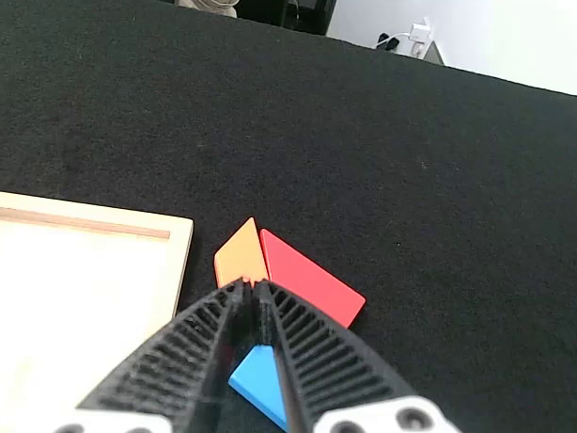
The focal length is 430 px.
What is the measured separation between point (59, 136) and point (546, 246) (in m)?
0.308

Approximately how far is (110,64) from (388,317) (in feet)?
0.838

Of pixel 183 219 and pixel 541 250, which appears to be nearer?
pixel 183 219

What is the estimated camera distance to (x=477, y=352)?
22.0 centimetres

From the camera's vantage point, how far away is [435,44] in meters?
1.277

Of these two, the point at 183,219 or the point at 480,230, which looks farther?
the point at 480,230

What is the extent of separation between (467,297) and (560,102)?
25.8 cm

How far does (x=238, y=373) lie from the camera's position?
0.183 metres

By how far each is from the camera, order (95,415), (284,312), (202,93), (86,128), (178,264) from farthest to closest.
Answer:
(202,93) → (86,128) → (178,264) → (284,312) → (95,415)

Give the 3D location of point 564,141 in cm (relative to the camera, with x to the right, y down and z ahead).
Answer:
(22.4, -6.1, 35.2)

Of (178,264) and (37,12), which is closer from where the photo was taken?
(178,264)

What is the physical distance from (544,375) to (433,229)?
9.4 cm

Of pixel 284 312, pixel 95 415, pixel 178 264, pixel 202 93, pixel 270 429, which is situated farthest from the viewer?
pixel 202 93

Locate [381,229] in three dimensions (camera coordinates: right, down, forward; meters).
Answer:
(0.055, 0.008, 0.256)

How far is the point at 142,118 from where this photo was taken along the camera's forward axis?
0.906 feet

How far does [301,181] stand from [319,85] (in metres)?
0.109

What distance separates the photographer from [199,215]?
237mm

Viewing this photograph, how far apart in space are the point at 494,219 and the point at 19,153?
0.291 meters

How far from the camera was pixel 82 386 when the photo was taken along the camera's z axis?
0.575ft

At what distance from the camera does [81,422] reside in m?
0.076

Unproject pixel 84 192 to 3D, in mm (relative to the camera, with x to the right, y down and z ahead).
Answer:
(-111, -13, 231)

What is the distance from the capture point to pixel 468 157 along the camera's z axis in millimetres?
317

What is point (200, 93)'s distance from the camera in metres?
0.304
